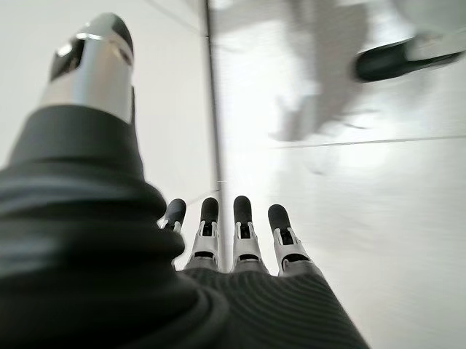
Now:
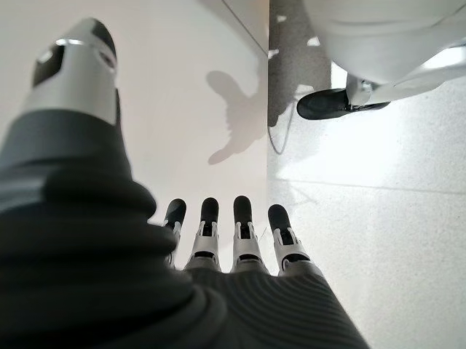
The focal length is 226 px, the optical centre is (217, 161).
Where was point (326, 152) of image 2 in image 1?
[272, 117]
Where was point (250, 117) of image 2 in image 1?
[182, 80]
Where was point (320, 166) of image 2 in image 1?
[269, 131]
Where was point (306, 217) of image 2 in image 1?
[262, 180]
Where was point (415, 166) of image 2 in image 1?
[347, 118]
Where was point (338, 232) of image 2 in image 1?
[289, 190]
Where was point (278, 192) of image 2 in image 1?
[237, 160]
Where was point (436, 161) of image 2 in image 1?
[365, 110]
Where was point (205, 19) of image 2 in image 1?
out of view
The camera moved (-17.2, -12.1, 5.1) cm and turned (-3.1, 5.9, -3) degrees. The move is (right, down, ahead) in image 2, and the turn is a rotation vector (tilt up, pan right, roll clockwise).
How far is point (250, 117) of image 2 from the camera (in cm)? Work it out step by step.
Match in image 1: (182, 80)
Lens distortion: small
Corrected for the turn = (182, 80) rotated by (3.1, -5.9, 3) degrees = (162, 62)
Disparity in x = 162 - 250 = -88 px
Pixels from centre = 162 - 217 = -55 px
Depth = (focal length · move right - pixels from centre · move ahead) / disparity = (226 · (-17.2) - (-55) · 5.1) / (-88) = (-3887.2 - (-280.5)) / (-88) = -3606.7 / (-88) = 41.0 cm
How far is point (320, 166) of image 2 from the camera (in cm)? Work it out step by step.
Match in image 1: (269, 131)
Lens distortion: small
Corrected for the turn = (269, 131) rotated by (3.1, -5.9, 3) degrees = (247, 121)
Disparity in x = 247 - 320 = -73 px
Pixels from centre = 247 - 217 = 30 px
Depth = (focal length · move right - pixels from centre · move ahead) / disparity = (226 · (-17.2) - 30 · 5.1) / (-73) = (-3887.2 - 153) / (-73) = -4040.2 / (-73) = 55.3 cm
